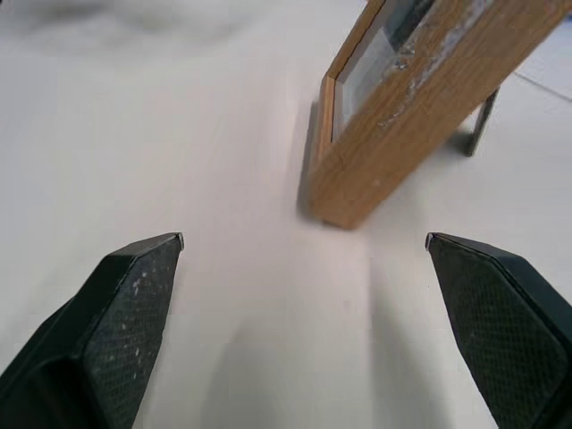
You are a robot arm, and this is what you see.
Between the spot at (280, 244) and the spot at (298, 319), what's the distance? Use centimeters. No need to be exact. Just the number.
4
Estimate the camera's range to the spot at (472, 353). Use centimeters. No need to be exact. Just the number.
8
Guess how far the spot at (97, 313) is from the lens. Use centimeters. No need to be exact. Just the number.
6
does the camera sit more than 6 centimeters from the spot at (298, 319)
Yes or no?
yes
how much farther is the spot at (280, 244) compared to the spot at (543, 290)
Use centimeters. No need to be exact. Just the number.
9
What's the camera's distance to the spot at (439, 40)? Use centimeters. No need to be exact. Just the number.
10
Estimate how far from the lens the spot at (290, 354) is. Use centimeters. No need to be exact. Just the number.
12
